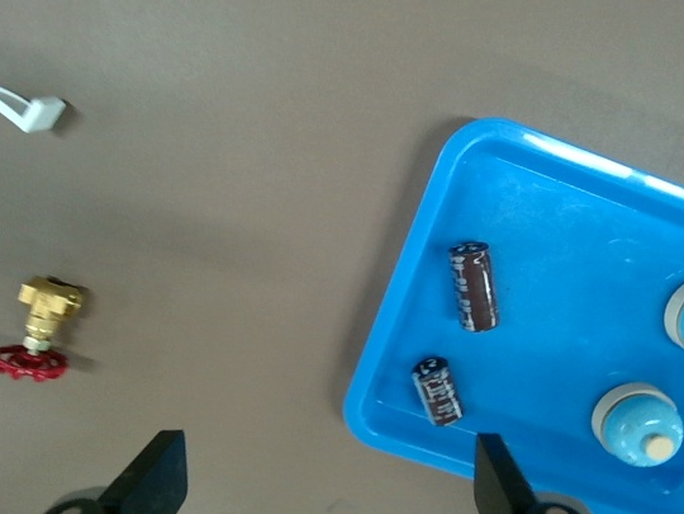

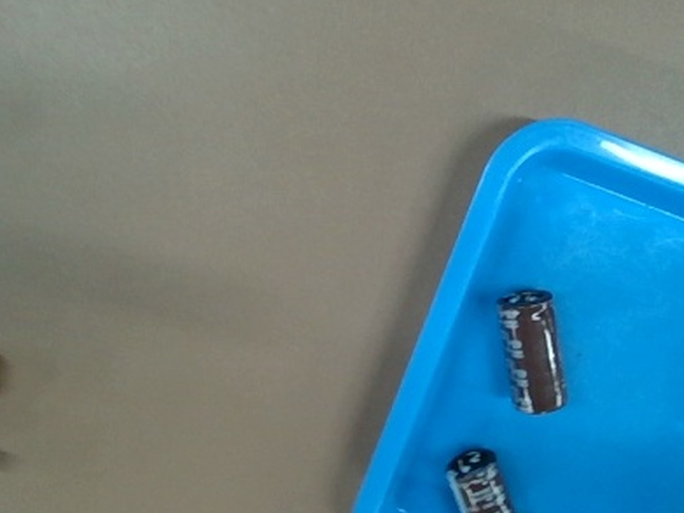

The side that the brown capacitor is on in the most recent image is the right.
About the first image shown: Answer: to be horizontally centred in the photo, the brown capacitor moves left.
